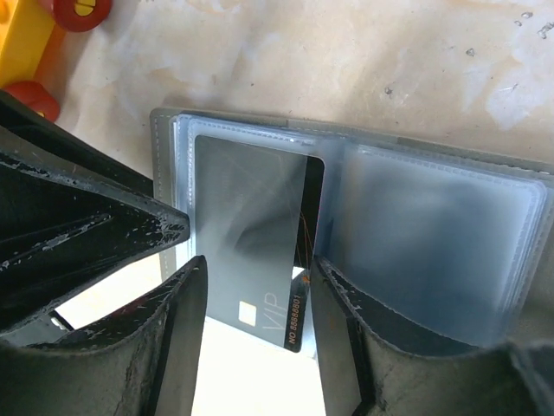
Input: depth of the spot at (182, 321)
Give it in cm.
Output: 9.6 centimetres
Input: What's the camera depth reading for the dark grey credit card located at (247, 208), in cm?
Output: 14.7 centimetres
Input: is the spot at (291, 214) closer than 30 centimetres to the camera
Output: yes
Input: Okay, the spot at (369, 81) versus the spot at (20, 68): which one's closer to the camera?
Output: the spot at (369, 81)
Input: Report the point-to-point distance between the spot at (369, 81) and the dark grey credit card located at (247, 208). Give it in cm.
Output: 6.4 centimetres
Input: Estimate the camera's range to the spot at (389, 68). Give it in cm.
Output: 12.6 centimetres
